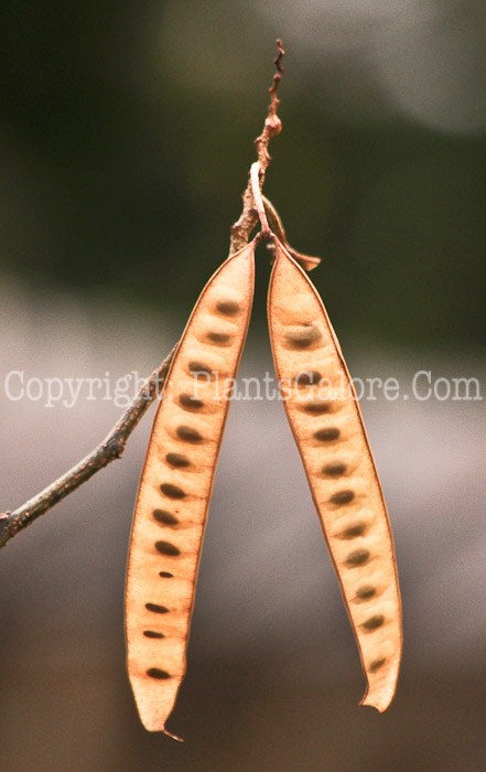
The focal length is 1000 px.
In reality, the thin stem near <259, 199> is 2 mm wide.
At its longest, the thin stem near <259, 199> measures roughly 20 mm.
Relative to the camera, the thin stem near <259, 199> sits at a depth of 259 mm.
